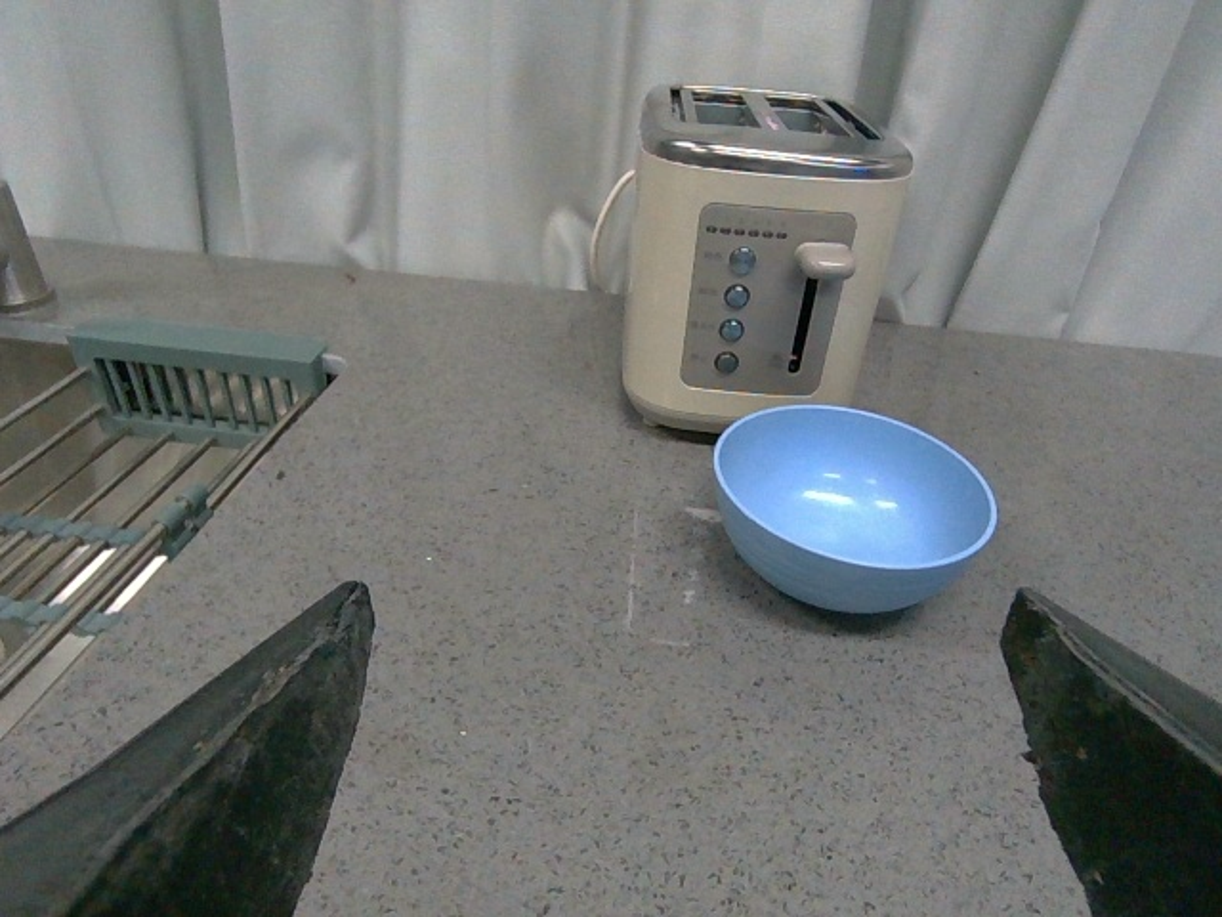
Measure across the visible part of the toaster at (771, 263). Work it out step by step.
True size ≈ 14.3 cm
Opposite edges: (633, 252), (883, 272)
Size in the image = √((883 − 633)² + (272 − 252)²) = 251 px
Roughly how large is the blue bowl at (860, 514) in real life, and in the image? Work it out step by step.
True size ≈ 13.2 cm
Opposite edges: (720, 509), (995, 509)
Size in the image = 995 − 720 = 275 px
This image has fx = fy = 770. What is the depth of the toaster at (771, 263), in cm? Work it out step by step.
Distance from the camera = focal length × true size / size in the image = 770 × 14.3 / 251 = 43.9 cm
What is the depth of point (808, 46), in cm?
58.4
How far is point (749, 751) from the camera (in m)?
0.304
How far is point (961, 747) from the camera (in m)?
0.313
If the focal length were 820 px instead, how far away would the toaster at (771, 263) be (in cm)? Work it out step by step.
Distance from the camera = focal length × true size / size in the image = 820 × 14.3 / 251 = 46.7 cm
